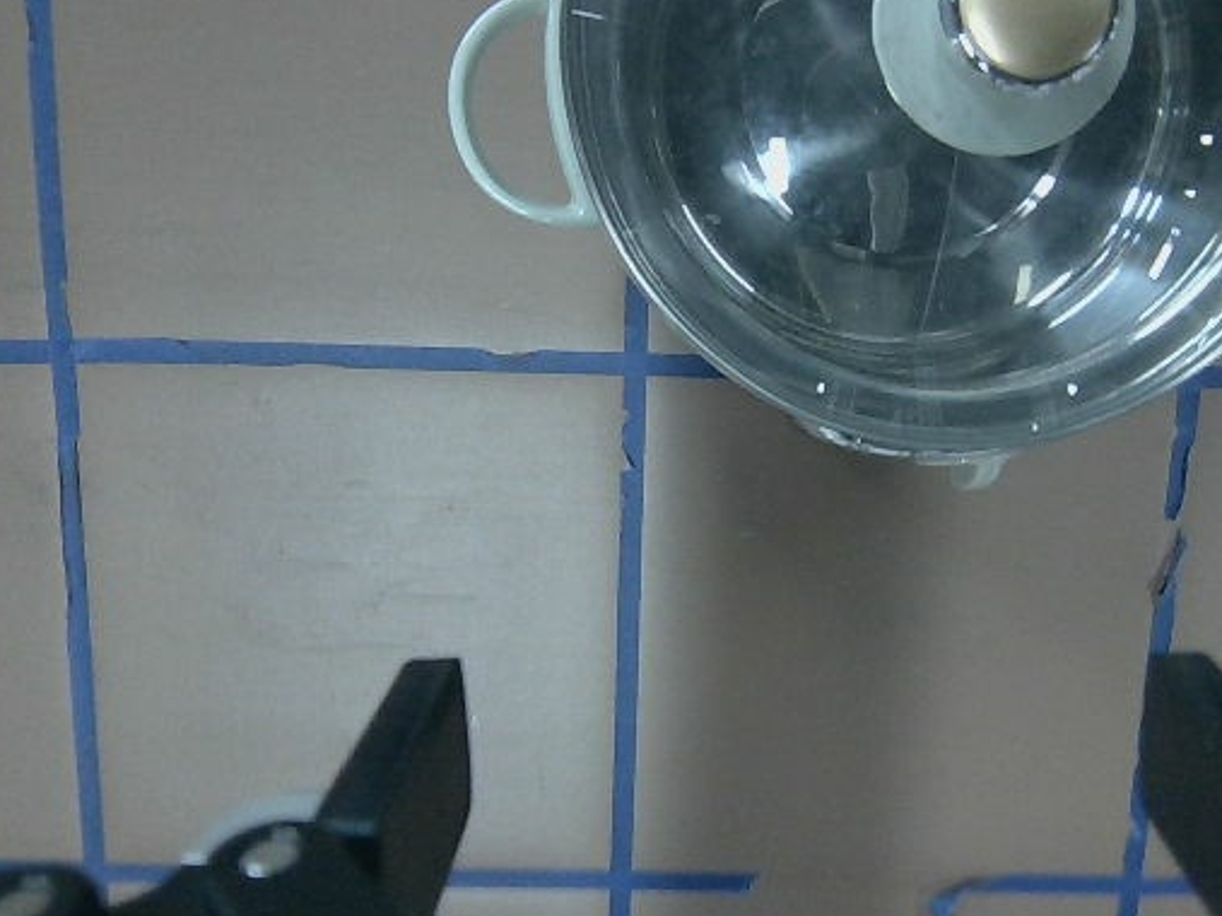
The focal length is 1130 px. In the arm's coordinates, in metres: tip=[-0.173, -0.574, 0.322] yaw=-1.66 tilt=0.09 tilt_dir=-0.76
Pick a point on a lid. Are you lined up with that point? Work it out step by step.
Lid: at (847, 210)
Going straight down, the gripper lands at: (722, 409)
Offset right in the picture ≈ 0.048 m
Offset up in the picture ≈ 0.082 m
Picture right, in the arm's axes = (cos(yaw), sin(yaw)) = (cos(-1.66), sin(-1.66)) = (-0.089, -0.996)
Picture up, in the arm's axes = (-sin(yaw), cos(yaw)) = (0.996, -0.089)
Move = offset right × picture right + offset up × picture up = 0.048 × (-0.089, -0.996) + 0.082 × (0.996, -0.089) = (0.077, -0.055) m
Target = tip + move = (-0.173, -0.574) + (0.077, -0.055) = (-0.096, -0.629) m
Length of the move = √(0.077² + (-0.055)²) = 0.095 m
Lined up (within 0.02 m)? 0.095 ≥ 0.02, so no
